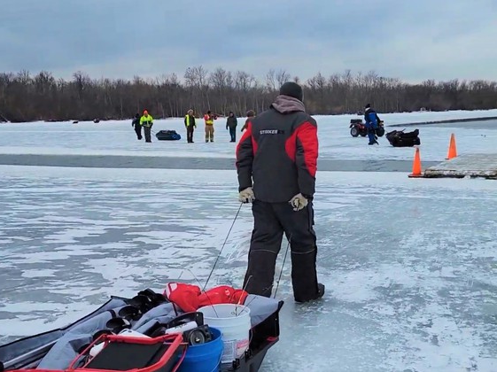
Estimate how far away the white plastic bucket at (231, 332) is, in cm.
281.1
